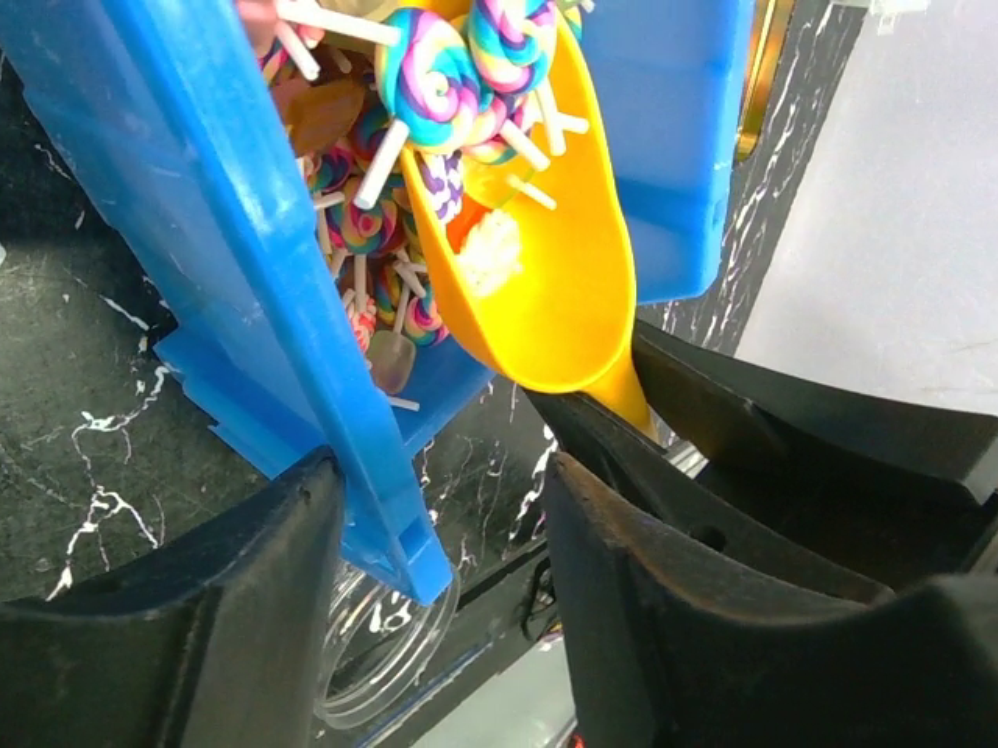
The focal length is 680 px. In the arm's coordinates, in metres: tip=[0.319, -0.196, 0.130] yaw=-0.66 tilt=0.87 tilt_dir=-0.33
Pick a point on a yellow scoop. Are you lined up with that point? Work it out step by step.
Yellow scoop: at (548, 331)
Spot straight below the gripper: (193, 308)
Error right in the image ≈ 0.070 m
Error up in the image ≈ -0.007 m
Image right, in the arm's axes = (cos(yaw), sin(yaw)) = (cos(-0.66), sin(-0.66)) = (0.790, -0.613)
Image up, in the arm's axes = (-sin(yaw), cos(yaw)) = (0.613, 0.790)
Move = error right · image right + error up · image up = 0.070 · (0.790, -0.613) + (-0.007) · (0.613, 0.790) = (0.051, -0.048) m
New position = tip + move = (0.319, -0.196) + (0.051, -0.048) = (0.370, -0.244) m
Distance to move = √(0.051² + (-0.048)²) = 0.070 m
Lined up (within 0.02 m)? 0.070 ≥ 0.02, so no
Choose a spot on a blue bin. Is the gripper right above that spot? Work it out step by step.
Blue bin: at (158, 70)
Spot straight below the gripper: (193, 308)
Error right in the image ≈ -0.044 m
Error up in the image ≈ 0.087 m
Image right, in the arm's axes = (cos(yaw), sin(yaw)) = (cos(-0.66), sin(-0.66)) = (0.790, -0.613)
Image up, in the arm's axes = (-sin(yaw), cos(yaw)) = (0.613, 0.790)
Move = error right · image right + error up · image up = -0.044 · (0.790, -0.613) + 0.087 · (0.613, 0.790) = (0.019, 0.096) m
New position = tip + move = (0.319, -0.196) + (0.019, 0.096) = (0.338, -0.100) m
Distance to move = √(0.019² + 0.096²) = 0.098 m
Lined up (within 0.02 m)? 0.098 ≥ 0.02, so no
